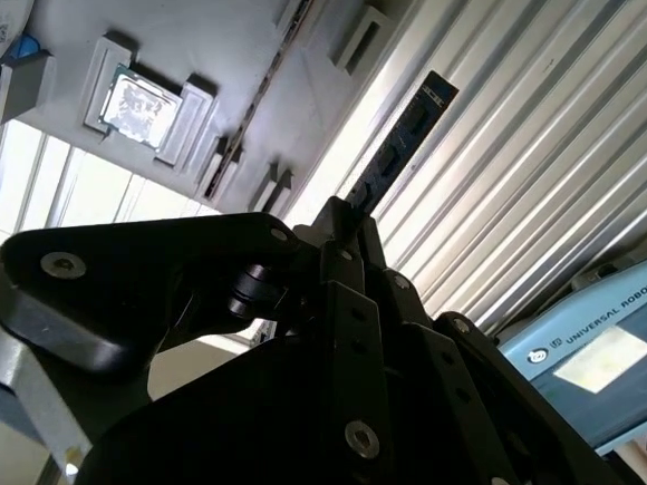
From the camera's point of view, which is nearer: the ram located at (406,144) or pixel (36,136)? Reply in plain English.
The ram located at (406,144), it seems.
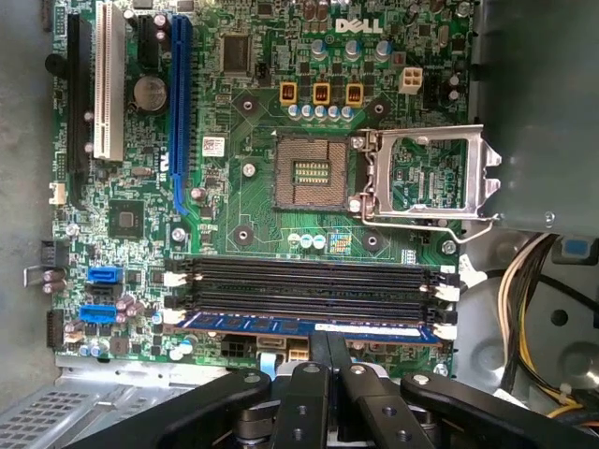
From the camera's point of view, which is nearer: pixel (539,20) or pixel (282,346)? Reply in plain English.
Pixel (539,20), it seems.
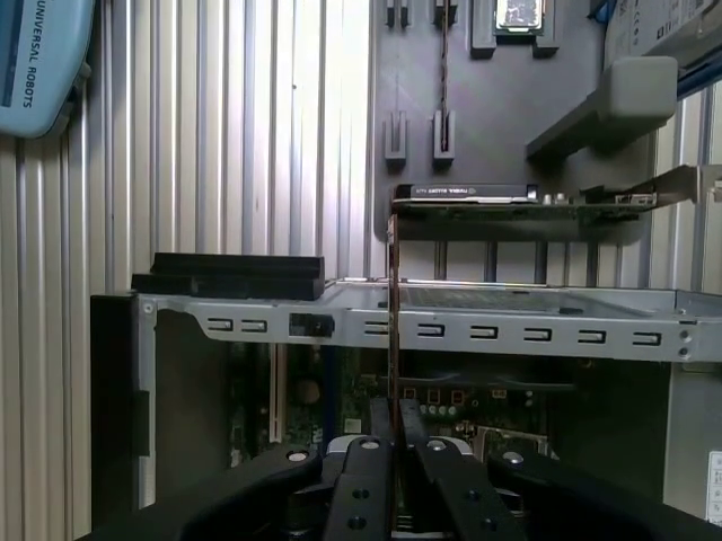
From the camera's point of view, which is nearer: pixel (86,113) or pixel (164,365)? Reply in plain English.
Pixel (164,365), it seems.
